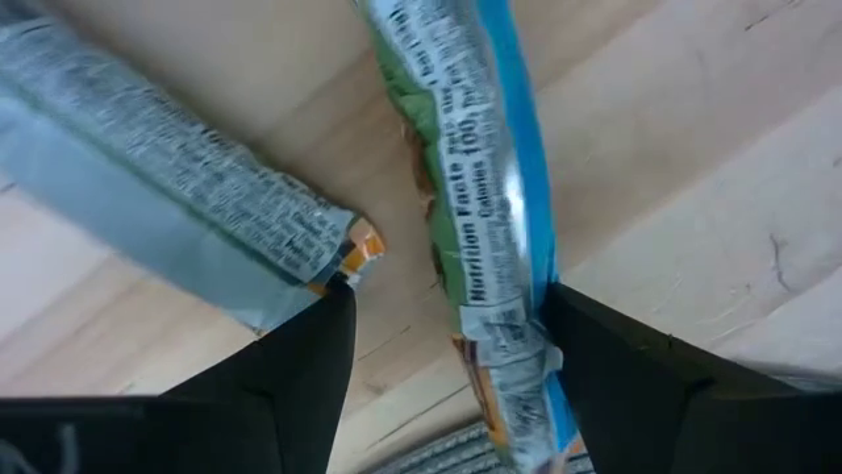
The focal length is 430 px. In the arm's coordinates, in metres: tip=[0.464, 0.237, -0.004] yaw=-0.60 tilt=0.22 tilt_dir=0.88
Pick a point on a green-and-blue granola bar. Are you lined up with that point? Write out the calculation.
Green-and-blue granola bar: pixel (479, 198)
Where the gripper would land: (459, 305)
Gap right in the picture ~ 0.000 m
Gap up in the picture ~ 0.029 m
Picture right, in the arm's axes = (cos(yaw), sin(yaw)) = (cos(-0.60), sin(-0.60)) = (0.825, -0.565)
Picture up, in the arm's axes = (-sin(yaw), cos(yaw)) = (0.565, 0.825)
Move = gap right * picture right + gap up * picture up = 0.000 * (0.825, -0.565) + 0.029 * (0.565, 0.825) = (0.016, 0.024) m
New position = tip + move = (0.464, 0.237) + (0.016, 0.024) = (0.480, 0.261) m
Distance to move = sqrt(0.016**2 + 0.024**2) = 0.029 m
Lined up (within 0.02 m)? 0.029 >= 0.02, so no
